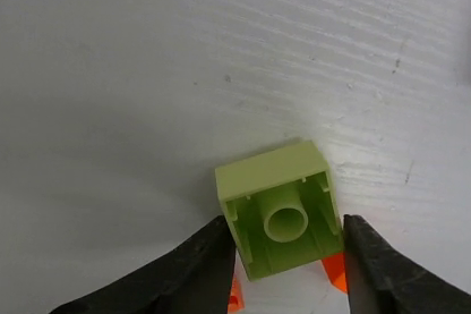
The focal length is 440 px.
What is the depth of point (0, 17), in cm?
10.7
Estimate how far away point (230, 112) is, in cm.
13.2
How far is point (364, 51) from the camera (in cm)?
13.3
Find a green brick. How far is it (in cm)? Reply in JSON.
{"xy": [275, 194], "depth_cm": 13.0}
